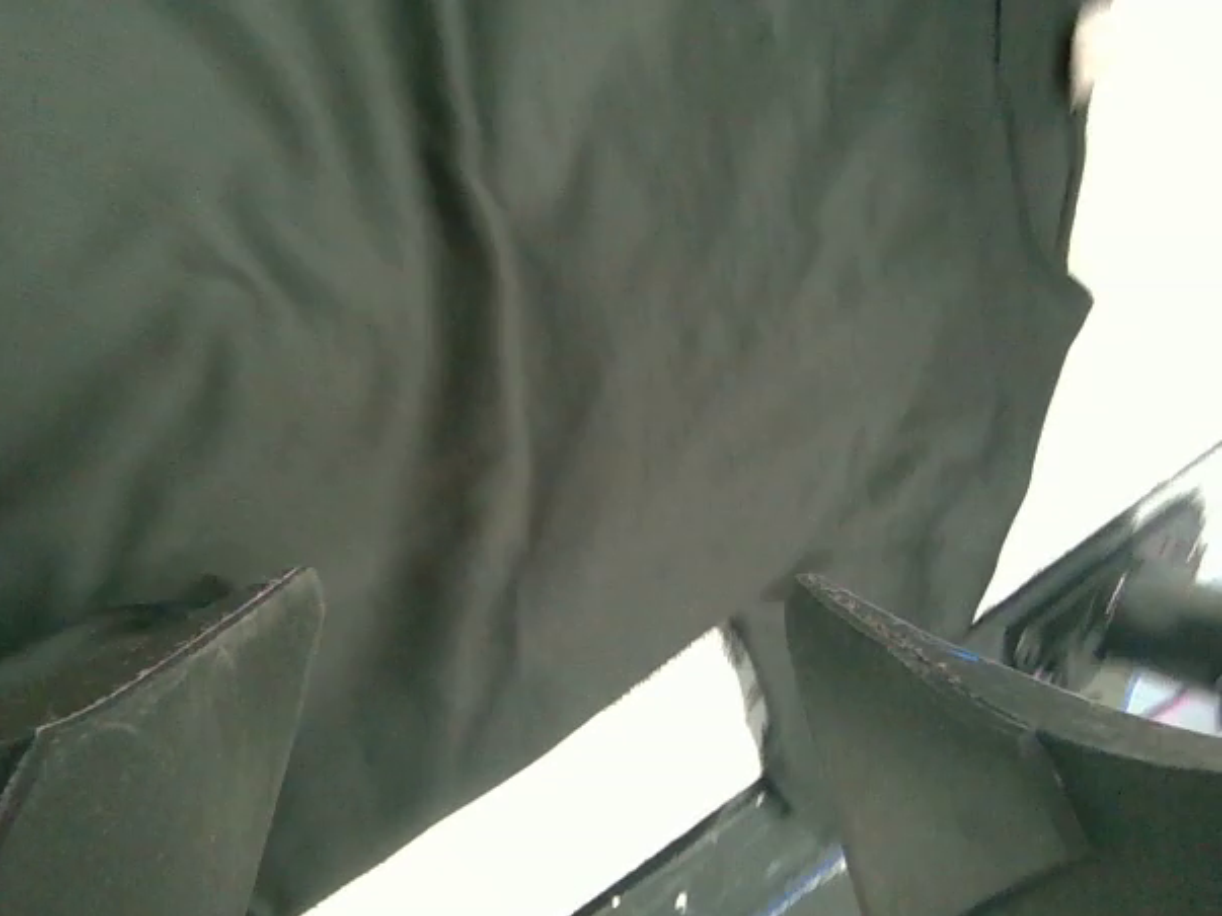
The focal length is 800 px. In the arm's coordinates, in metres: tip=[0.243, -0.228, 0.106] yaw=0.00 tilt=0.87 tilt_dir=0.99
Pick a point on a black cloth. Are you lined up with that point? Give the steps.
Black cloth: at (562, 323)
Where the gripper would land, going straight down: (387, 512)
Error right in the picture ≈ 0.053 m
Error up in the picture ≈ 0.051 m
Picture right, in the arm's axes = (cos(yaw), sin(yaw)) = (cos(0.00), sin(0.00)) = (1.000, 0.000)
Picture up, in the arm's axes = (-sin(yaw), cos(yaw)) = (0.000, 1.000)
Move = error right · picture right + error up · picture up = 0.053 · (1.000, 0.000) + 0.051 · (0.000, 1.000) = (0.053, 0.051) m
Target = tip + move = (0.243, -0.228) + (0.053, 0.051) = (0.296, -0.177) m
Distance to move = √(0.053² + 0.051²) = 0.074 m
Lined up (within 0.02 m)? 0.074 ≥ 0.02, so no
